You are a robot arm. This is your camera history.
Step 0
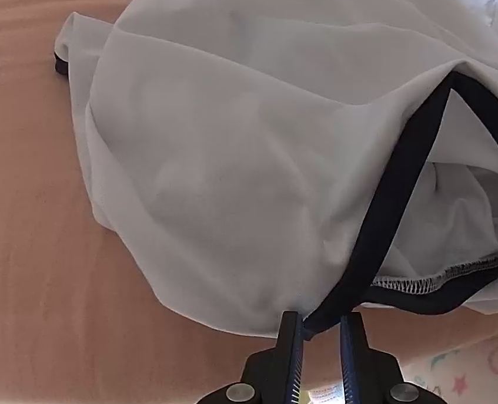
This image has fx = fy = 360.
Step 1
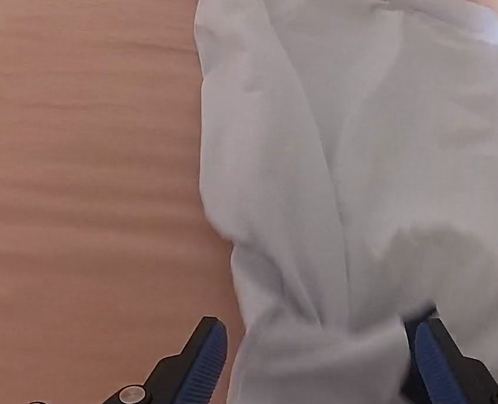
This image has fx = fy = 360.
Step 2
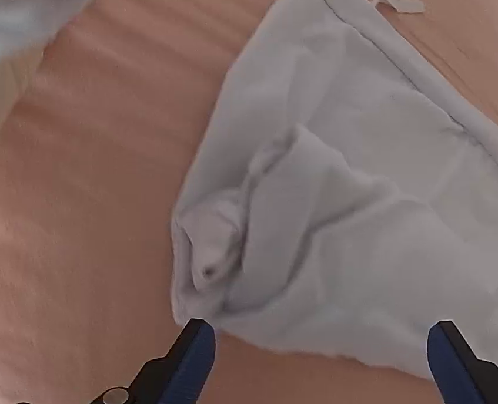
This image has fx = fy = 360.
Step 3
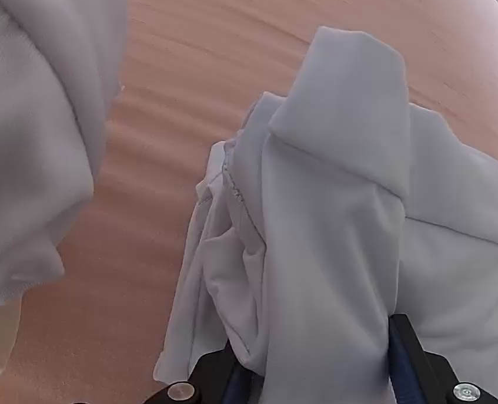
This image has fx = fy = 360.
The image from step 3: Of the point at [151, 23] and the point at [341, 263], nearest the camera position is the point at [341, 263].
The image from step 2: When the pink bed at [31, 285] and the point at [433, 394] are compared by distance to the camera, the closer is the pink bed at [31, 285].
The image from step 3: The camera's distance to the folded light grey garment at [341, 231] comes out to 0.099 m.
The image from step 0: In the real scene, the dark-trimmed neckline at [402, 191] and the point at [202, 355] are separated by 0.109 m, point to point.
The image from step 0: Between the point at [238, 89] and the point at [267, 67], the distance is 0.048 m.
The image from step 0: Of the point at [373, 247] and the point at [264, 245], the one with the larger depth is the point at [264, 245].
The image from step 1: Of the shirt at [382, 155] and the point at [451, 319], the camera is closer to the point at [451, 319].
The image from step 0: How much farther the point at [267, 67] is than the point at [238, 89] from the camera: 0.039 m.
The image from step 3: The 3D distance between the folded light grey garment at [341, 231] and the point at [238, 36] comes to 0.174 m.
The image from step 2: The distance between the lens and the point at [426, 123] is 0.244 m.
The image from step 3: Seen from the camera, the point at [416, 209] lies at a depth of 0.116 m.
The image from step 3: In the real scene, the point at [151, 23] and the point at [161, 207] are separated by 0.123 m, point to point.
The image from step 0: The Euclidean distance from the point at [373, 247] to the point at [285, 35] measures 0.134 m.
